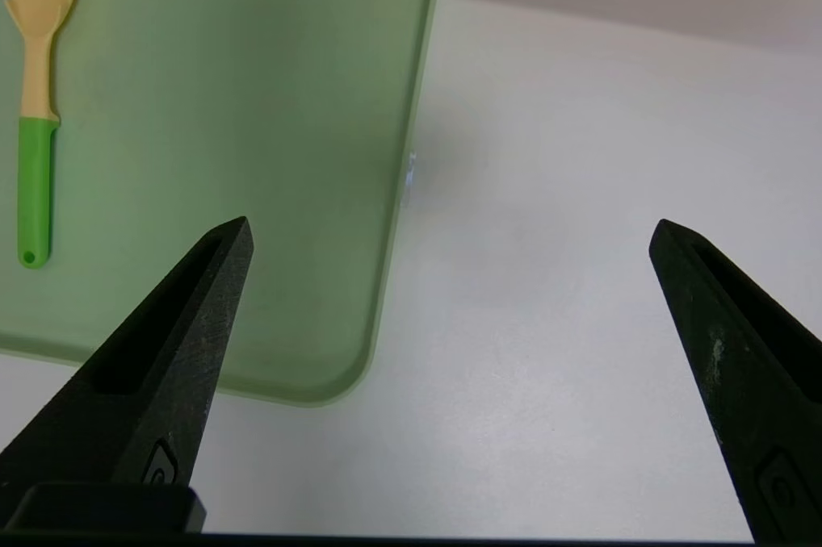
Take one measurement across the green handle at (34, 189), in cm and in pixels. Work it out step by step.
True size ≈ 7.7 cm
Opposite edges: (29, 268), (39, 119)
Size in the image = √((39 - 29)² + (268 - 119)²) = 149 px
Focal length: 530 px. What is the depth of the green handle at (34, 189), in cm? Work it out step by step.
Distance = focal length · true size / size in the image = 530 · 7.7 / 149 = 27.4 cm
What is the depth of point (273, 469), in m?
0.282
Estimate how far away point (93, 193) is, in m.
0.277
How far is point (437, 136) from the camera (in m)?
0.278
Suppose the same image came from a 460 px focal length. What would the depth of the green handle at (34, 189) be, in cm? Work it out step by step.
Distance = focal length · true size / size in the image = 460 · 7.7 / 149 = 23.8 cm
